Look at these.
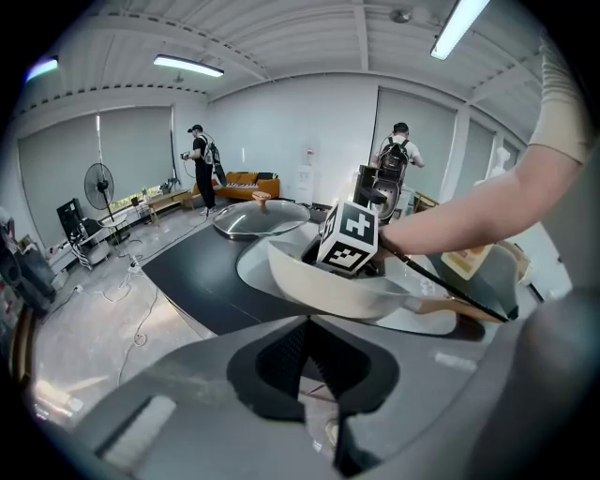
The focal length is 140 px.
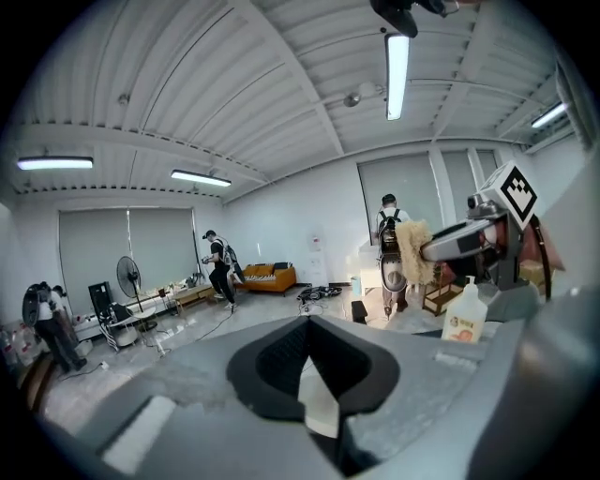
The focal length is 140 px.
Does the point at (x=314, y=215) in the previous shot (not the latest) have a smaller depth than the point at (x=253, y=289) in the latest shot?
Yes

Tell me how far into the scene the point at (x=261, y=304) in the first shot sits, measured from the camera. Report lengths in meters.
0.19

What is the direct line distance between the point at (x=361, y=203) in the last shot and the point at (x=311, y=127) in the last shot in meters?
1.64

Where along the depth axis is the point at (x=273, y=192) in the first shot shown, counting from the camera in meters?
2.95

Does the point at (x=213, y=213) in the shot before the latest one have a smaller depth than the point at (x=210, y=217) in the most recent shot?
Yes

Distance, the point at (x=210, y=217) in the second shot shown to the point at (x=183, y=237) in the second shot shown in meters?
0.99

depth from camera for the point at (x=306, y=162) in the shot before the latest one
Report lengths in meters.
2.41

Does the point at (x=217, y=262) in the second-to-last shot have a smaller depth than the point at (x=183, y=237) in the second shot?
Yes

